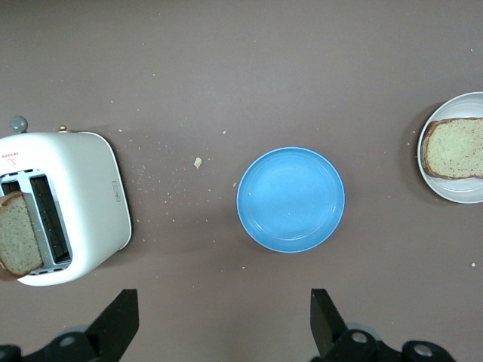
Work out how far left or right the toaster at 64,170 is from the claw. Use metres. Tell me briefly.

0.24 m left or so.

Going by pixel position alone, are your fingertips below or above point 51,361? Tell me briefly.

The fingertips appear above point 51,361 in the image.

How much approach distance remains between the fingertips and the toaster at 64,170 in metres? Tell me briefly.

About 0.24 m.

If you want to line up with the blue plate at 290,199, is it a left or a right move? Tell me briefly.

I'd say right.

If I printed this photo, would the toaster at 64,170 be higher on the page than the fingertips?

Yes.

